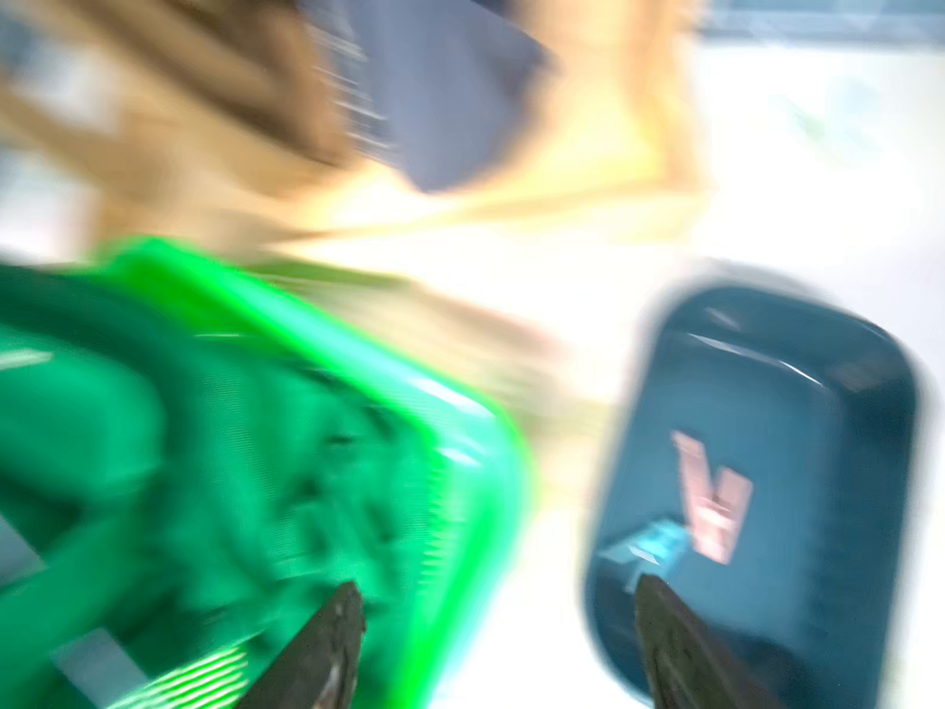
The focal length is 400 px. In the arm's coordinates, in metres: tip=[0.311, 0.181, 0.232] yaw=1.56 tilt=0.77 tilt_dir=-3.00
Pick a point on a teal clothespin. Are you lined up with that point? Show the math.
Teal clothespin: pixel (649, 544)
Spot straight below the gripper: (533, 527)
Error right in the image ≈ 0.083 m
Error up in the image ≈ -0.008 m
Image right, in the arm's axes = (cos(yaw), sin(yaw)) = (cos(1.56), sin(1.56)) = (0.011, 1.000)
Image up, in the arm's axes = (-sin(yaw), cos(yaw)) = (-1.000, 0.011)
Move = error right × image right + error up × image up = 0.083 × (0.011, 1.000) + (-0.008) × (-1.000, 0.011) = (0.009, 0.083) m
New position = tip + move = (0.311, 0.181) + (0.009, 0.083) = (0.320, 0.264) m
Length of the move = √(0.009² + 0.083²) = 0.083 m
Lined up (within 0.02 m)? 0.083 ≥ 0.02, so no
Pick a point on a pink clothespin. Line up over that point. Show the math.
Pink clothespin: pixel (716, 497)
Spot straight below the gripper: (533, 527)
Error right in the image ≈ 0.133 m
Error up in the image ≈ 0.021 m
Image right, in the arm's axes = (cos(yaw), sin(yaw)) = (cos(1.56), sin(1.56)) = (0.011, 1.000)
Image up, in the arm's axes = (-sin(yaw), cos(yaw)) = (-1.000, 0.011)
Move = error right × image right + error up × image up = 0.133 × (0.011, 1.000) + 0.021 × (-1.000, 0.011) = (-0.020, 0.133) m
New position = tip + move = (0.311, 0.181) + (-0.020, 0.133) = (0.291, 0.314) m
Length of the move = √((-0.020)² + 0.133²) = 0.134 m
Lined up before moving (within 0.02 m)? 0.134 ≥ 0.02, so no
